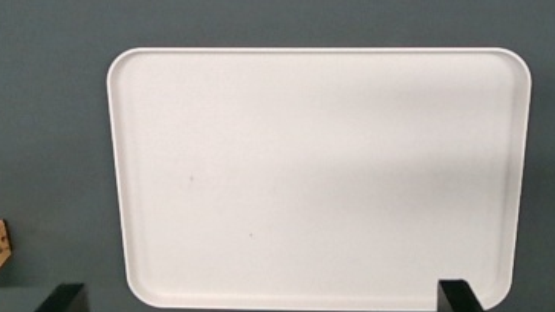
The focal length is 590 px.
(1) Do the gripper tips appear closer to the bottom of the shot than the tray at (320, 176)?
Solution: Yes.
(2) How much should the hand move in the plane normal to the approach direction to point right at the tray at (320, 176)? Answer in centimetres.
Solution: Go 3.1 cm to the right and 9.1 cm down.
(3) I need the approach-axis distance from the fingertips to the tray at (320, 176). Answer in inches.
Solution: Estimated 15.2 in.
